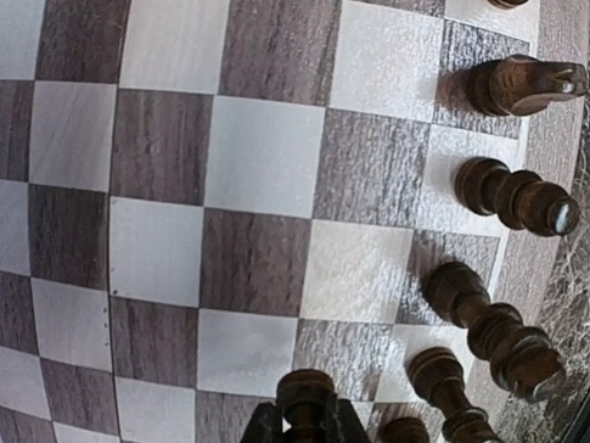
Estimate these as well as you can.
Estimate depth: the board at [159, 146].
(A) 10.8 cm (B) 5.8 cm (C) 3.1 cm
A
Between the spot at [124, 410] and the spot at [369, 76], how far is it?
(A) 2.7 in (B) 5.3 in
B
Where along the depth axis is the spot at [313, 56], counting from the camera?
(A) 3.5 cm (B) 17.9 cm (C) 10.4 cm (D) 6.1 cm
C
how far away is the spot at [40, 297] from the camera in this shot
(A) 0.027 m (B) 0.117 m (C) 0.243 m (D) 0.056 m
B
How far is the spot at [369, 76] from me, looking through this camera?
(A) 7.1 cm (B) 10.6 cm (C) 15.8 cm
B
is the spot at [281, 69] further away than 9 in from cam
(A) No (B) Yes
A
